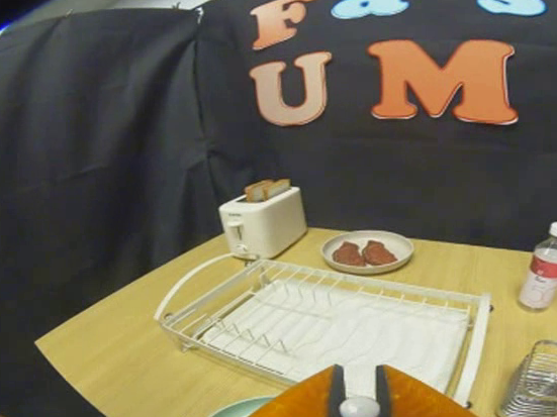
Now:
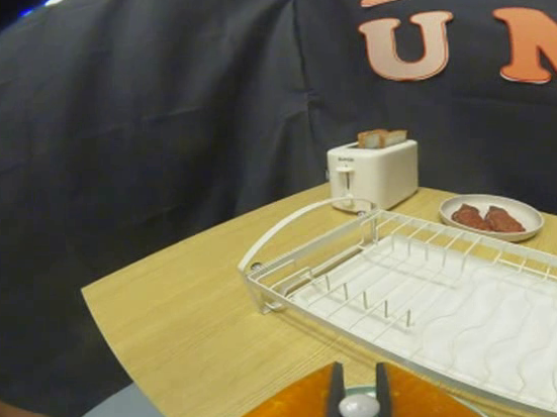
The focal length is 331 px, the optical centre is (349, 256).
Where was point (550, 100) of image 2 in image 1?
[418, 133]
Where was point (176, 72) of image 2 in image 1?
[86, 130]
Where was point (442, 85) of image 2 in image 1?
[323, 127]
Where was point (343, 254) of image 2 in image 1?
[237, 300]
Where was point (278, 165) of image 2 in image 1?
[185, 215]
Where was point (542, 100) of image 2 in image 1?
[411, 134]
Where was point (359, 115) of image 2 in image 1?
[254, 160]
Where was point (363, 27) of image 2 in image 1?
[253, 72]
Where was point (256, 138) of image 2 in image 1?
[160, 189]
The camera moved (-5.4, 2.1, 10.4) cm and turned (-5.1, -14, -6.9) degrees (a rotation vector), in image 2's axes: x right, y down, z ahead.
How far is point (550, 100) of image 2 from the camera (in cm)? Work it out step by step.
Same point in image 1: (418, 133)
Lens distortion: too large to triangulate
Depth ≈ 55.3 cm
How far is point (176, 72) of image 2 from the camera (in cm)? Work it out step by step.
Same point in image 1: (86, 130)
Lens distortion: too large to triangulate
Depth ≈ 72.6 cm
